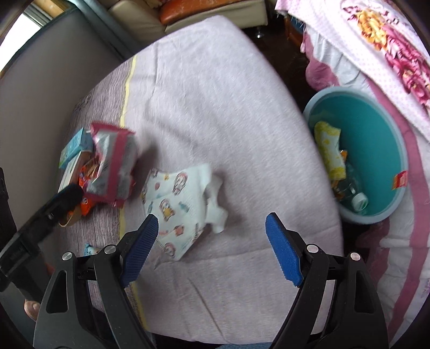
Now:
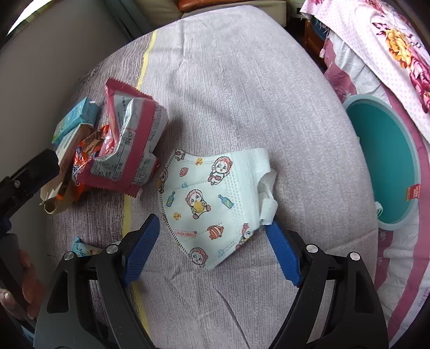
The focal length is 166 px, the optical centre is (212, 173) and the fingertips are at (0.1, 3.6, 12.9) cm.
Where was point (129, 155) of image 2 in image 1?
[109, 177]
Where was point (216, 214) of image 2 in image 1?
[178, 217]
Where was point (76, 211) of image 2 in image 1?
[85, 222]
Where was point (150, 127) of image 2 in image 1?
[123, 155]
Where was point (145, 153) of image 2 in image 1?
[121, 175]
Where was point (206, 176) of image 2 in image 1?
[171, 188]
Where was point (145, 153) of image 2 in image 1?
[122, 175]
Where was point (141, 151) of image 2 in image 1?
[118, 173]
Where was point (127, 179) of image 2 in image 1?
[111, 195]
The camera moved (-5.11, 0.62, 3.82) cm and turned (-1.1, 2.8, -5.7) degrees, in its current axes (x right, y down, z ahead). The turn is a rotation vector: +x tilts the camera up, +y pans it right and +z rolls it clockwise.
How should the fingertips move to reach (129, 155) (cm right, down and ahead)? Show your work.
Same point in image 1: (109, 177)
Lens distortion: too large to triangulate
Depth by eye ≈ 13.7 cm
Right of the camera ≈ -7.5 cm
Down from the camera ≈ -1.7 cm
Offset = (right, down, depth) − fingertips = (-7.5, -1.7, 13.7) − (0.1, 3.6, 12.9) = (-7.6, -5.3, 0.8) cm
Between the fingers? no
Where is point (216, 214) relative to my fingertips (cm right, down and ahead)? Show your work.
Same point in image 1: (178, 217)
Lens distortion: small
With the camera's turn undone = (178, 217) rotated by (1.1, -2.8, 5.7) degrees = (166, 210)
Parallax in x = 166 − 216 = -50 px
Pixels from centre = 166 − 212 = -46 px
Depth = (focal length × move right − pixels from centre × move ahead) / parallax = (166 × (-5.11) − (-46) × 3.82) / (-50) = (-848.26 − (-175.72)) / (-50) = -672.54 / (-50) = 13.5 cm
Right of the camera = (x − centre x) × depth / focal length = (216 − 212) × 13.5 / 166 = 0.3 cm
Down from the camera = (y − centre y) × depth / focal length = (214 − 173) × 13.5 / 166 = 3.3 cm
Offset = (right, down, depth) − fingertips = (0.3, 3.3, 13.5) − (0.1, 3.6, 12.9) = (0.2, -0.3, 0.6) cm
Between the fingers? maybe
